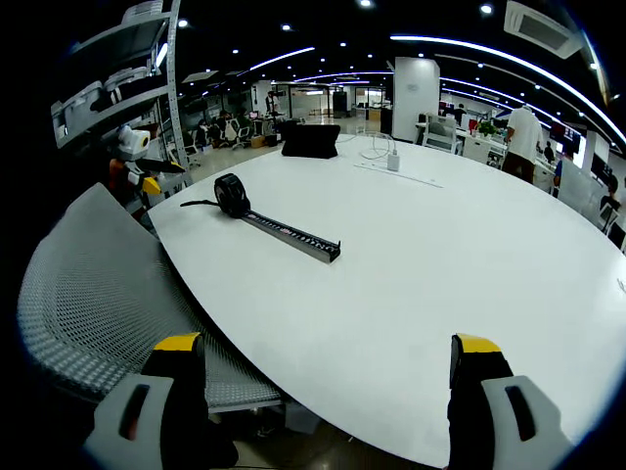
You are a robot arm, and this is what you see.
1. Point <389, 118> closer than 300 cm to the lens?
no
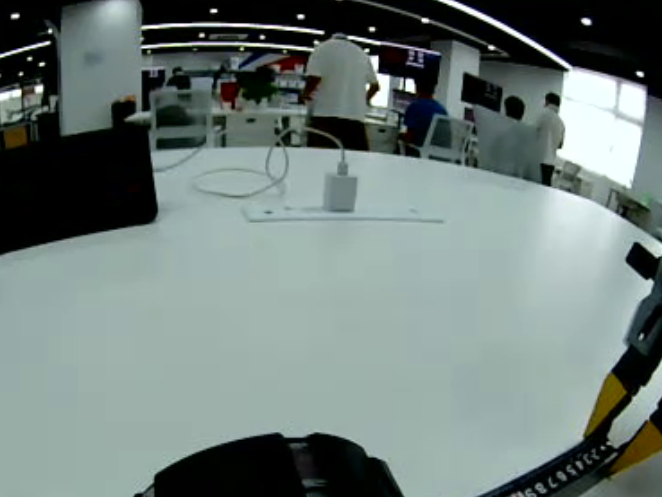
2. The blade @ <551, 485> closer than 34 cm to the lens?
yes
